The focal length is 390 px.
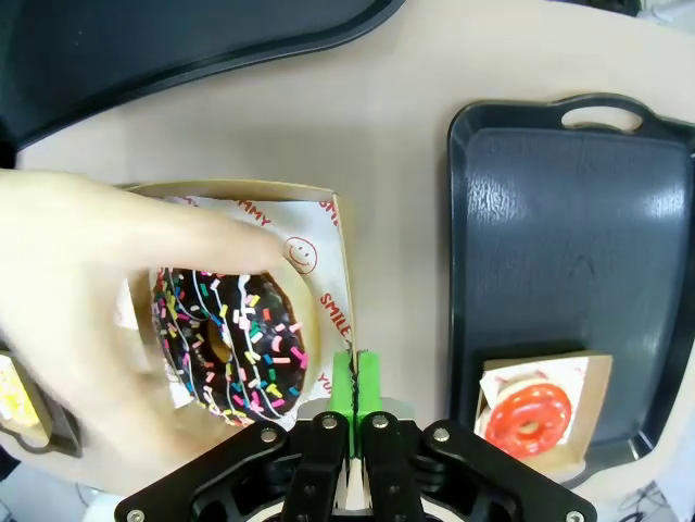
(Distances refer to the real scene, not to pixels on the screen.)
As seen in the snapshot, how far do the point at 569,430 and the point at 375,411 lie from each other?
35.1 centimetres

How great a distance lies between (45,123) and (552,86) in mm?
503

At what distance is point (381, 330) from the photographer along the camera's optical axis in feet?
1.16

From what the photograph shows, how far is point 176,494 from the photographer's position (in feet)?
0.26

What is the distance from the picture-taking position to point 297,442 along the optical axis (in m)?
0.10

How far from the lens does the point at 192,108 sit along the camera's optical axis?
30.6 cm

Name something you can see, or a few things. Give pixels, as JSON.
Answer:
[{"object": "dark sprinkled donut", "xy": [235, 337]}]

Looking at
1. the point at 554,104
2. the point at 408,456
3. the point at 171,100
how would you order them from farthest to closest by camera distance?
the point at 171,100 → the point at 554,104 → the point at 408,456

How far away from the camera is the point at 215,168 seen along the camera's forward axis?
0.32 metres

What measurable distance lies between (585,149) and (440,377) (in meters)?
0.25

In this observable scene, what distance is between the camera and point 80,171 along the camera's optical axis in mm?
330

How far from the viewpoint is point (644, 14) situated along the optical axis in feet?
0.78

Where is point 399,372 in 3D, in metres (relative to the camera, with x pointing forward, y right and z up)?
(0.366, 0.048, -0.098)

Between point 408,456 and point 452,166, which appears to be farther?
point 452,166

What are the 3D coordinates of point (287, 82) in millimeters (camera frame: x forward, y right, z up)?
(295, -50, 153)

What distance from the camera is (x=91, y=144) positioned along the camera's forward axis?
32.1cm

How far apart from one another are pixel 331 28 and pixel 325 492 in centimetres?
31.5

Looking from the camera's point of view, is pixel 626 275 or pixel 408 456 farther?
pixel 626 275
